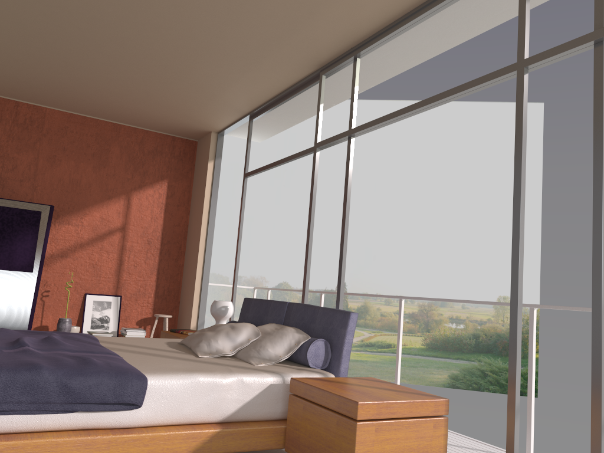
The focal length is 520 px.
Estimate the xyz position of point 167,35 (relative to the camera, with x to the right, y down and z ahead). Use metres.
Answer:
(-1.17, -1.66, 4.55)

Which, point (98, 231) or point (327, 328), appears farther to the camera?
point (98, 231)

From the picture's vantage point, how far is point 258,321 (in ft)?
14.3

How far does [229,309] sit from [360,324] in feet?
61.8

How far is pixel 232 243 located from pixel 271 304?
2054 centimetres

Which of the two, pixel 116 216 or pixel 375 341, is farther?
pixel 375 341

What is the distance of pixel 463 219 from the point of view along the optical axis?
23029 millimetres

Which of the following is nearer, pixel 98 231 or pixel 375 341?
pixel 98 231

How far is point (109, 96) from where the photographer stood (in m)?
6.18

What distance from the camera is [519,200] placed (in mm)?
2828

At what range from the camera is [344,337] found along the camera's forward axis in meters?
3.30

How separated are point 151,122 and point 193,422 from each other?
5203mm

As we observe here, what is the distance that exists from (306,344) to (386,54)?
268 centimetres

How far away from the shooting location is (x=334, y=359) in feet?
10.9

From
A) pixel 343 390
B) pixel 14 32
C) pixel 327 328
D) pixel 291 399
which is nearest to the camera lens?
pixel 343 390

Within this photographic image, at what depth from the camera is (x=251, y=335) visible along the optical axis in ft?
11.7

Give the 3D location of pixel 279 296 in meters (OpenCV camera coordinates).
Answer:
(-1.04, 3.19, 23.87)

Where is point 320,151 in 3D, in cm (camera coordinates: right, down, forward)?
(87, -350, 2453)

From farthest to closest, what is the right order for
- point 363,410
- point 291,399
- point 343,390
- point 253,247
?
point 253,247
point 291,399
point 343,390
point 363,410

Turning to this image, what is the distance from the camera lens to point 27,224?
615cm

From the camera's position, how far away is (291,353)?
331 cm

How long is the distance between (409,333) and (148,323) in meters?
17.3

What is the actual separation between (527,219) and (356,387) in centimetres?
2204
